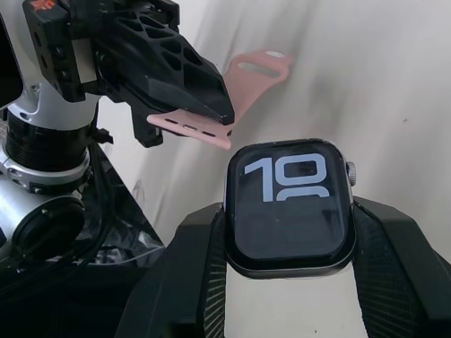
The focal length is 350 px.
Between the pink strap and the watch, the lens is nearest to the watch.
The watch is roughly 34 mm across.
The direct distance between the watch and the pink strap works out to 68 mm.
